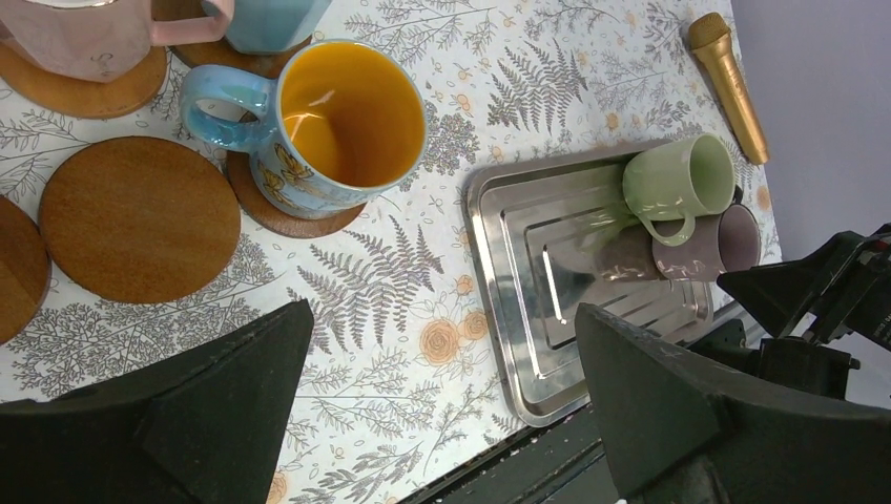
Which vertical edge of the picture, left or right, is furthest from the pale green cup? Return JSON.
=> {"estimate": "left"}
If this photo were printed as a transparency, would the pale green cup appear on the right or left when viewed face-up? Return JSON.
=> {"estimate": "right"}
